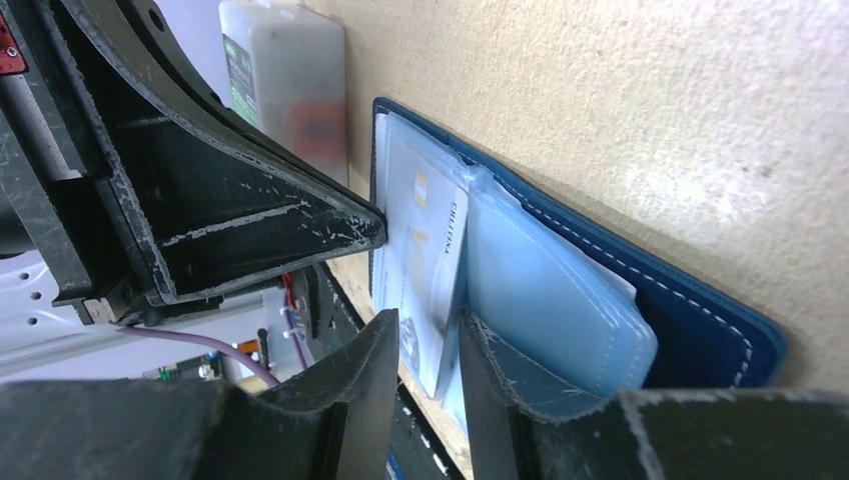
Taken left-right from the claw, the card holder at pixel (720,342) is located 53 mm to the right.
